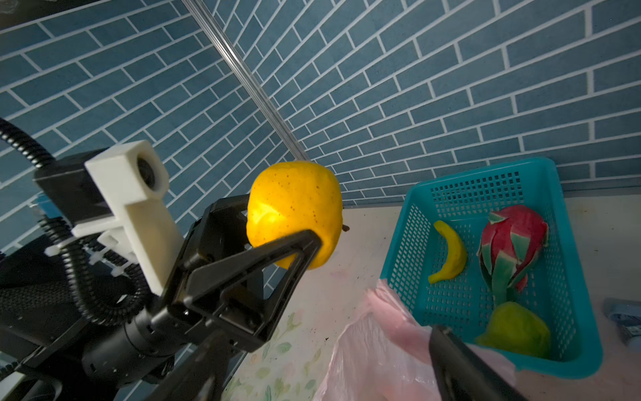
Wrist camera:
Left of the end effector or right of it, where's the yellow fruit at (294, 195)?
left
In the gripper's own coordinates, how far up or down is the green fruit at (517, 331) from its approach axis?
down 17.7 cm
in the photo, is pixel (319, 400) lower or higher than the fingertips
lower
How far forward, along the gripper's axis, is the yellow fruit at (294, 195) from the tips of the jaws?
7.3 cm
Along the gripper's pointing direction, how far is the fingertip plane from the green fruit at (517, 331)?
13.1 cm
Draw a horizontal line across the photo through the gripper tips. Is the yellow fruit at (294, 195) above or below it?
above
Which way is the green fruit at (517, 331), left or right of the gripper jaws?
right
